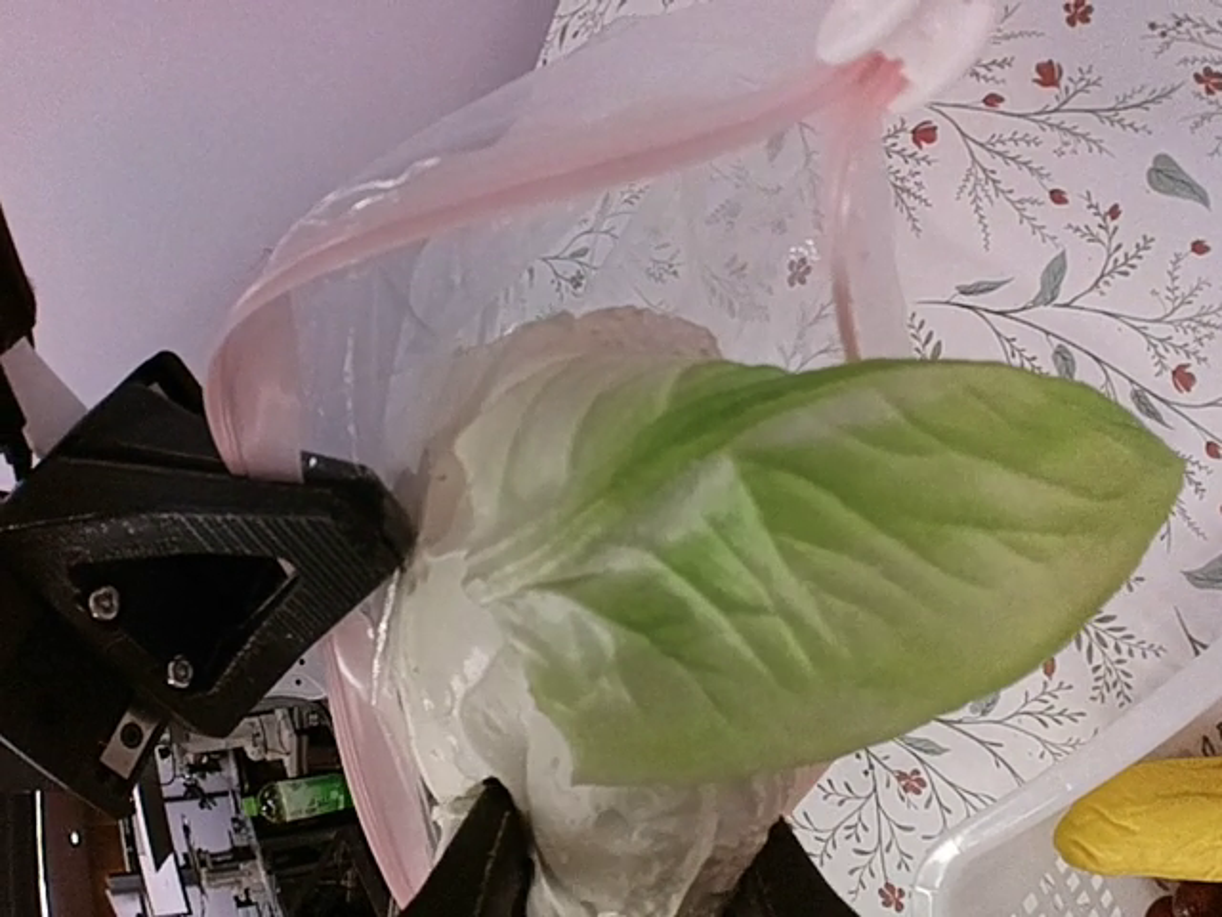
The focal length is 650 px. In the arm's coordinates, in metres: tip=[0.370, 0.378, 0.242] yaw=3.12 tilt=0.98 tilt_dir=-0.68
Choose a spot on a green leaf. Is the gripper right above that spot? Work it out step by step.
Green leaf: pixel (820, 535)
Spot straight below the gripper: (1026, 597)
Offset right in the picture ~ 0.037 m, ignoring height (the point only appears left of the landing spot because of the viewpoint)
Offset up in the picture ~ 0.041 m
Picture right, in the arm's axes = (cos(yaw), sin(yaw)) = (cos(3.12), sin(3.12)) = (-1.000, 0.022)
Picture up, in the arm's axes = (-sin(yaw), cos(yaw)) = (-0.022, -1.000)
Move = offset right * picture right + offset up * picture up = 0.037 * (-1.000, 0.022) + 0.041 * (-0.022, -1.000) = (-0.038, -0.040) m
New position = tip + move = (0.370, 0.378) + (-0.038, -0.040) = (0.332, 0.338) m
Length of the move = sqrt((-0.038)**2 + (-0.040)**2) = 0.055 m
Lined up (within 0.02 m)? 0.055 >= 0.02, so no
